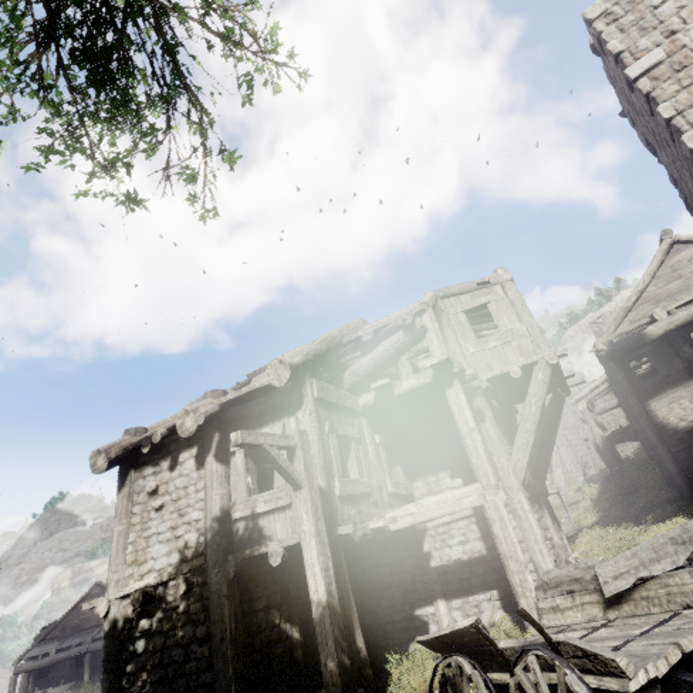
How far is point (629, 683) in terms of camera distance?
3374 mm

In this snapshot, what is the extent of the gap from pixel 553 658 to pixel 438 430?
29.6 ft

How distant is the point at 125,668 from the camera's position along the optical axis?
9.23m

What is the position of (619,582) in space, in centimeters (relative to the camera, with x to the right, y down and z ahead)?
(295, 253, 500)

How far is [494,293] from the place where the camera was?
13.0 metres

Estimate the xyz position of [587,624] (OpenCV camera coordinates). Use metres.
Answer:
(2.85, 3.24, 5.52)

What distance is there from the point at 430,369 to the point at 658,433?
981cm

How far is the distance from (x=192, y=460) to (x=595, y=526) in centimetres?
1600

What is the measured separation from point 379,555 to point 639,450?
31065mm

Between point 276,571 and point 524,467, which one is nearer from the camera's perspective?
point 276,571

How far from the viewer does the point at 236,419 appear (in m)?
9.98

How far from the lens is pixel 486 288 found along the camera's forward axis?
518 inches

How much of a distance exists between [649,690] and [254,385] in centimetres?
721

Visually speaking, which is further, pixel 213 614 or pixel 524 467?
pixel 524 467

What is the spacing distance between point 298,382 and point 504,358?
20.0ft

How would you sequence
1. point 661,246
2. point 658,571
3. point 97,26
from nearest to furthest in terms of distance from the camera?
point 97,26 → point 658,571 → point 661,246

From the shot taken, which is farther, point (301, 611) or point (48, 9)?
point (301, 611)

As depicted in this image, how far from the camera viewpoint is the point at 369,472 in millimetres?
10695

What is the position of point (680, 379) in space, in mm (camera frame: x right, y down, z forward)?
(12593, 1223, 16691)

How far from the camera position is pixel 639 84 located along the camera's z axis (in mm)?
8722

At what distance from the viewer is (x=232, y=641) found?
8365 millimetres

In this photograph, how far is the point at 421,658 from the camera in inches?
413

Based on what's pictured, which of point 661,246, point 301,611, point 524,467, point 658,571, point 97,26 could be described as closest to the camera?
point 97,26
